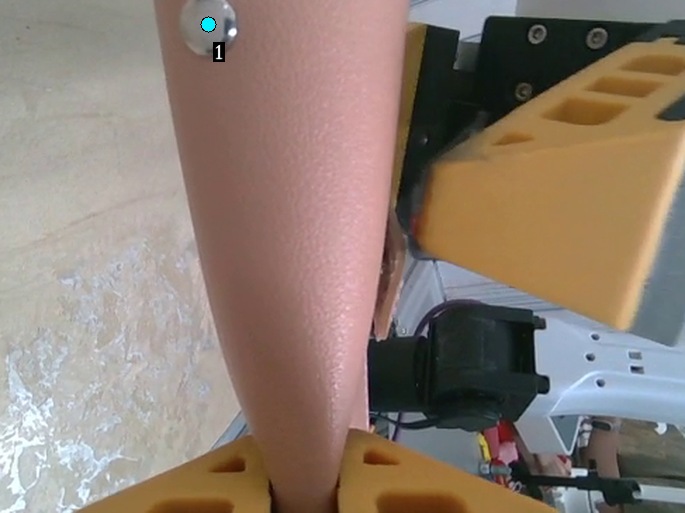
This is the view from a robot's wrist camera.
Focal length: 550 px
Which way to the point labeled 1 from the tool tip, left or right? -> Left.
